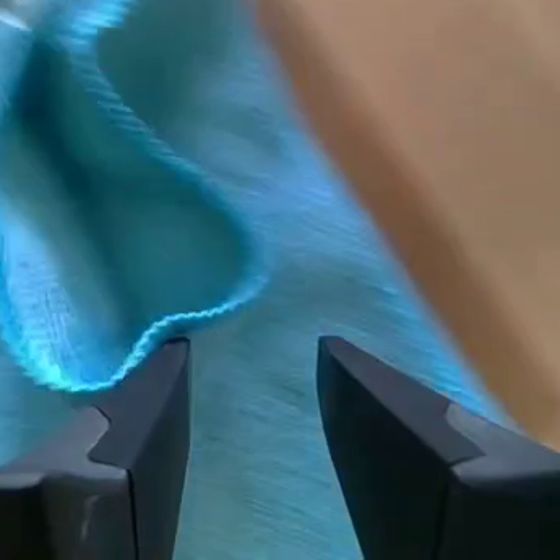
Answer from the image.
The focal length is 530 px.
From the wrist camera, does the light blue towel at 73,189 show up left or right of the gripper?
left
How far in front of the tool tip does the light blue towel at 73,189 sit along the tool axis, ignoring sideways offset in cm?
4
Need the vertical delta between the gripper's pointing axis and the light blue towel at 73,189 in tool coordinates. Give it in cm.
up: 3
